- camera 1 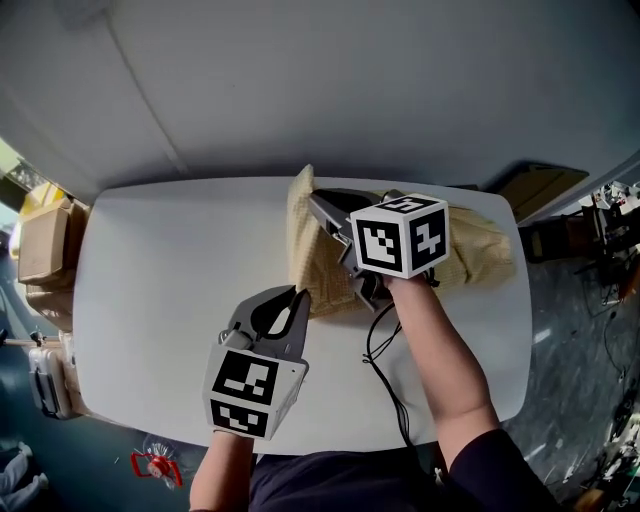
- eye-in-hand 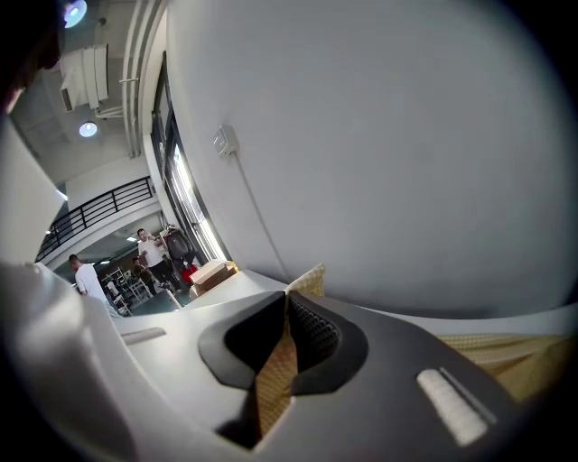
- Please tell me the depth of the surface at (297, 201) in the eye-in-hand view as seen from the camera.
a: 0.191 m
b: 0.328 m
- b
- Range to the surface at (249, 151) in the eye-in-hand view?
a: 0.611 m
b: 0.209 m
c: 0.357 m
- c
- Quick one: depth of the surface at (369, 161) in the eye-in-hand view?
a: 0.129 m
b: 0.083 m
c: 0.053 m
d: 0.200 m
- d
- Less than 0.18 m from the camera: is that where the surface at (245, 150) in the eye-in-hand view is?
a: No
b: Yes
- a
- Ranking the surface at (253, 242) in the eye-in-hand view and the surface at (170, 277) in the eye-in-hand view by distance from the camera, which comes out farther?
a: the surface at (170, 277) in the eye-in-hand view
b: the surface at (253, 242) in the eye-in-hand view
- a
